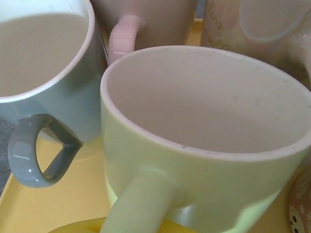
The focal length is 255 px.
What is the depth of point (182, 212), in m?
0.082
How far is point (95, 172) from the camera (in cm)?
20.1
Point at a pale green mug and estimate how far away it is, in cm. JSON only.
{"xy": [208, 169], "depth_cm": 7.0}
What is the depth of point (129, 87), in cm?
12.1
